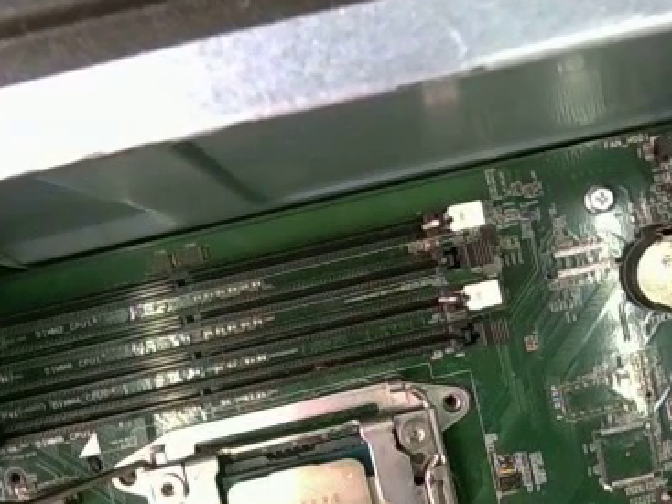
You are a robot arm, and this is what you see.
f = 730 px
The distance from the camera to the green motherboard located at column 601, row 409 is 20.0 cm.
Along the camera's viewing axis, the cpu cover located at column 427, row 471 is 19.5 cm out.
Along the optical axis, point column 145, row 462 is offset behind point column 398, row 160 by 2.7 cm.
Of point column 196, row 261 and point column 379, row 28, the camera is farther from point column 196, row 261.
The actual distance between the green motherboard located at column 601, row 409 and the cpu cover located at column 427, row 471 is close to 5.3 cm.
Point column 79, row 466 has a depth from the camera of 20.4 cm.
